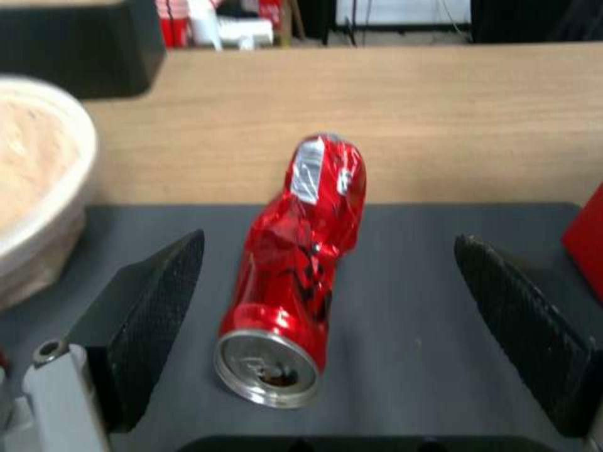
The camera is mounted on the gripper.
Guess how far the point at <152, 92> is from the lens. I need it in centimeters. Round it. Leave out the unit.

36

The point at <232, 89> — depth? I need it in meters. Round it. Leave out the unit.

0.36

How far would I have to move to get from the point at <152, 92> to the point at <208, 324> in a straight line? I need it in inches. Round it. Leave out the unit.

11

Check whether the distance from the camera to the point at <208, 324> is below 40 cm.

Yes.

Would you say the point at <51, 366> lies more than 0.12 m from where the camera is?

No.

